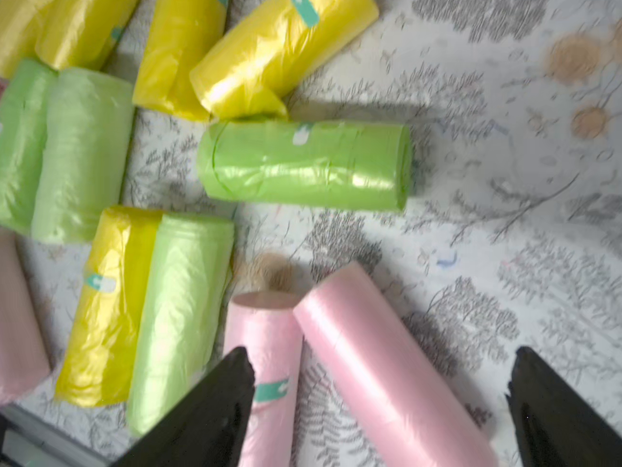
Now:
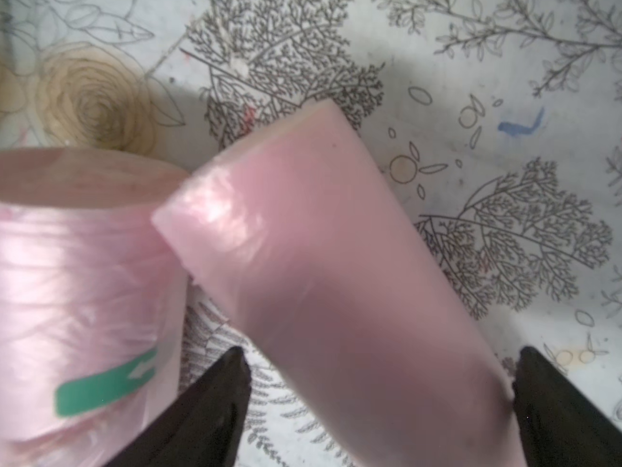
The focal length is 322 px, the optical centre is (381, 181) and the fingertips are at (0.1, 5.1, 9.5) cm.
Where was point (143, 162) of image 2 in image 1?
[286, 294]
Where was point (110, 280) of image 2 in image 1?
[277, 339]
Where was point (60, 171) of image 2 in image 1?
[260, 298]
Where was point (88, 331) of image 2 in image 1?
[268, 362]
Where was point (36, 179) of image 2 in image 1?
[255, 301]
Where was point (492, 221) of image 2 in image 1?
[445, 313]
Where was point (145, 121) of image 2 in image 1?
[288, 276]
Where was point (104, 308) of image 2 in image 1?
[274, 352]
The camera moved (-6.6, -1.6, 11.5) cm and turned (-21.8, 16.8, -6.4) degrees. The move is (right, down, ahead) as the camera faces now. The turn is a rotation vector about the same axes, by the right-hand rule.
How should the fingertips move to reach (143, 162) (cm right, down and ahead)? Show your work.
Match in image 1: (286, 294)
Lens distortion: small
With the camera's turn undone = (286, 294) rotated by (21.8, -16.8, 6.4) degrees = (172, 155)
Shift in x = 172 - 143 = 29 px
Pixels from centre = 172 - 381 = -209 px
Depth = (focal length * move right - pixels from centre * move ahead) / shift = (322 * (-6.6) - (-209) * 11.5) / 29 = (-2125.2 - (-2403.5)) / 29 = 278.3 / 29 = 9.6 cm
Right of the camera = (x - centre x) * depth / focal length = (143 - 381) * 9.6 / 322 = -7.1 cm
Down from the camera = (y - centre y) * depth / focal length = (162 - 181) * 9.6 / 322 = -0.6 cm
From the fingertips = (right, down, depth) - fingertips = (-7.1, -0.6, 9.6) - (0.1, 5.1, 9.5) = (-7.2, -5.7, 0.1) cm
If I closed now, would that point be between the fingertips? no
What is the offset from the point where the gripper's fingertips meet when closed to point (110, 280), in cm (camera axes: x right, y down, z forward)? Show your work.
Match in image 1: (277, 339)
Lens distortion: small, but non-square pixels can throw off triangulation
Depth by eye ≈ 7.5 cm
Right of the camera = (x - centre x) * depth / focal length = (110 - 381) * 7.5 / 322 = -6.3 cm
Down from the camera = (y - centre y) * depth / focal length = (280 - 181) * 7.5 / 322 = 2.3 cm
From the fingertips = (right, down, depth) - fingertips = (-6.3, 2.3, 7.5) - (0.1, 5.1, 9.5) = (-6.4, -2.8, -2.0) cm
If I closed now, would that point be between the fingertips? no
